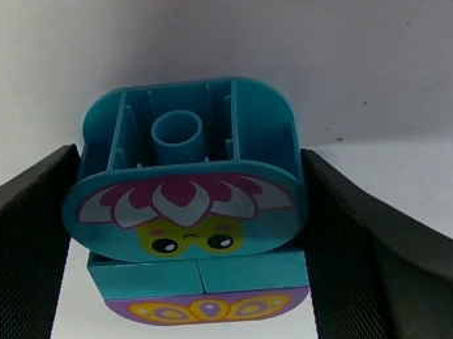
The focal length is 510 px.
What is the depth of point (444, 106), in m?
0.142
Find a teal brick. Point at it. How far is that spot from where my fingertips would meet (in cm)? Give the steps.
Where the fingertips would meet: at (188, 155), depth ≈ 14.9 cm
Teal brick: at (119, 279), depth ≈ 13.7 cm
Ahead = object depth − fingertip depth = 13.7 − 14.9 = -1.2 cm
Right of the fingertips ≈ -1.8 cm
Down from the fingertips ≈ 3.2 cm
Distance = √(ahead² + right² + down²) = √((-1.2)² + (-1.8)² + 3.2²) = 3.9 cm
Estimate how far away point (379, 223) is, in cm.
9.0
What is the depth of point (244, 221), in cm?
12.0
